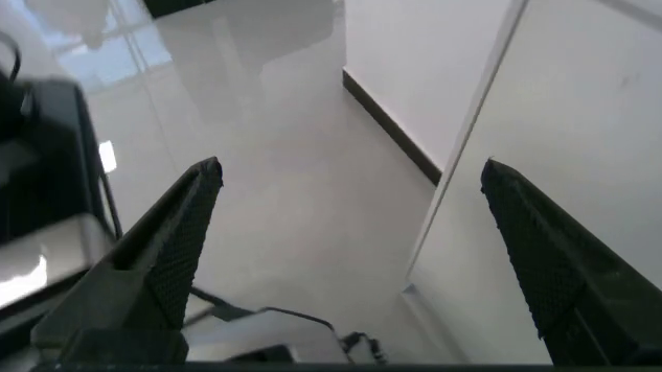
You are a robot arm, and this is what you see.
What's the depth of the pale glossy floor at <268, 155> in this frame? Use mm. Digits only. 1134
Measure how far the surface at <267, 147> and the pale glossy floor at <268, 155> are from each other. Use mm. Digits only. 33
I'd like to know which is nearer the camera: the surface at <333, 253> or the surface at <341, 144>. surface at <333, 253>
Which lies at the greater depth: the surface at <354, 186> or the surface at <439, 346>? surface at <354, 186>
how far away is the surface at <267, 147> from the camera in this shot
Use mm. Digits only. 1152
depth from camera for the surface at <318, 130>
Use mm. Digits only. 1183
